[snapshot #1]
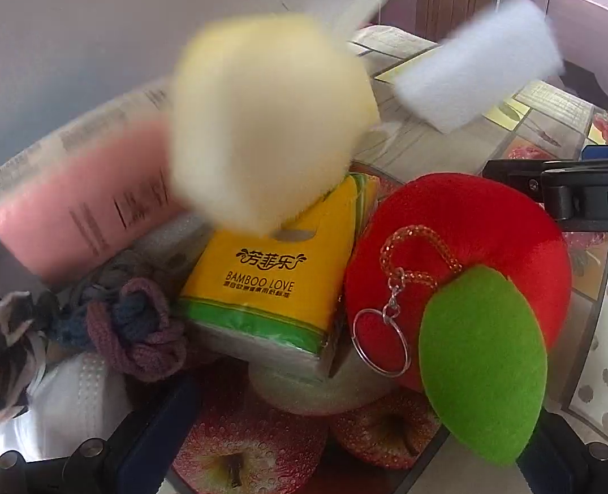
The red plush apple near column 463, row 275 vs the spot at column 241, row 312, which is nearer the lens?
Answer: the red plush apple near column 463, row 275
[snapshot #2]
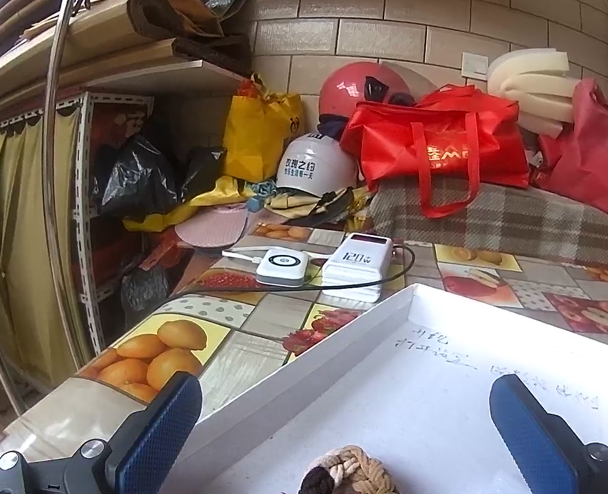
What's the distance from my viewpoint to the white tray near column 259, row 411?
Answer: I'd estimate 18.4 cm.
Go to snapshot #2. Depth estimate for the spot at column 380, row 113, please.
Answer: Around 71.2 cm.
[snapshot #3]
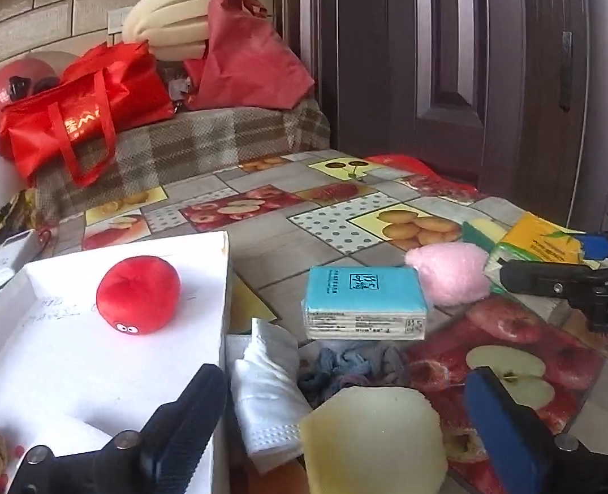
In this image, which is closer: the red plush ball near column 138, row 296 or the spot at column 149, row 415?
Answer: The spot at column 149, row 415 is nearer the lens.
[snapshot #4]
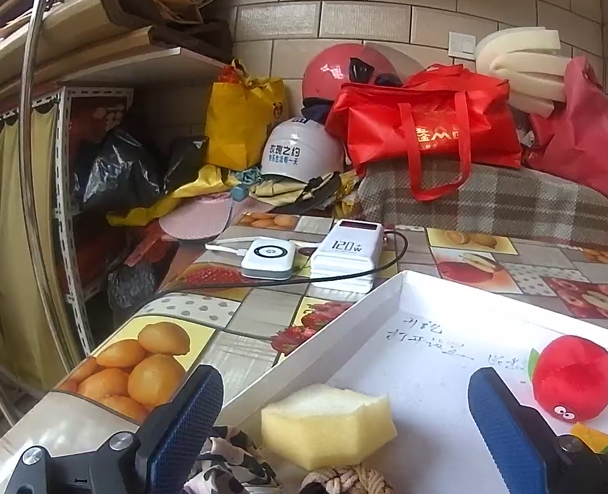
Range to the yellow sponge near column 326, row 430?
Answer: 13.5 cm from the camera.
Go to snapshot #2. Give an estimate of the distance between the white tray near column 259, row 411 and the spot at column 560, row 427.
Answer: Around 16.1 cm, point to point.
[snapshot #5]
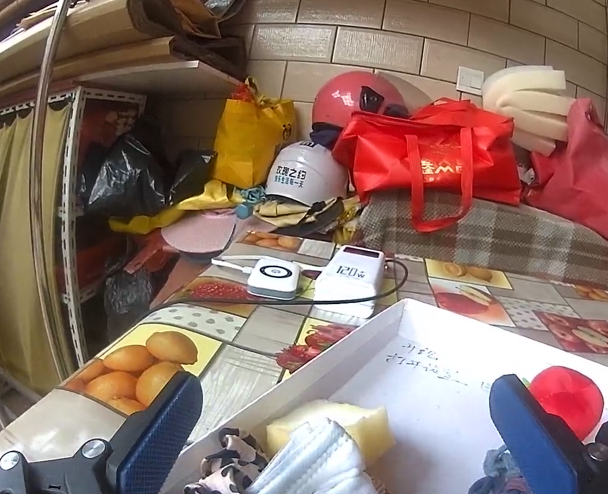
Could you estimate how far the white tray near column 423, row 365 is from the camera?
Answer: It's about 28.5 cm away.
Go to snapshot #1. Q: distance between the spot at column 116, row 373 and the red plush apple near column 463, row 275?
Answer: Best guess: 9.9 cm.
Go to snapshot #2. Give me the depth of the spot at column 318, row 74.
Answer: 100.7 cm from the camera.
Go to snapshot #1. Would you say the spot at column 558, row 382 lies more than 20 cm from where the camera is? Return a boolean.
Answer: false
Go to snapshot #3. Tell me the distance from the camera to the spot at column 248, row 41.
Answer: Somewhere near 72.4 cm.
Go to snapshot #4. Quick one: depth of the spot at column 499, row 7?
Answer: Roughly 76.9 cm.
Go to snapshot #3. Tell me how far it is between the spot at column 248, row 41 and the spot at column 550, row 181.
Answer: approx 71.3 cm
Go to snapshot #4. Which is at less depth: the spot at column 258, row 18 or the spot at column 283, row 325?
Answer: I'd say the spot at column 283, row 325.
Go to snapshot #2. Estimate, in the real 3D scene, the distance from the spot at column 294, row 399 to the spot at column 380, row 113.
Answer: My estimate is 65.9 cm.
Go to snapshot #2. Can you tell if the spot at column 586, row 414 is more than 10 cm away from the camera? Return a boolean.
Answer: true
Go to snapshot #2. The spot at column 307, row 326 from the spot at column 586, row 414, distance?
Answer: 26.8 cm
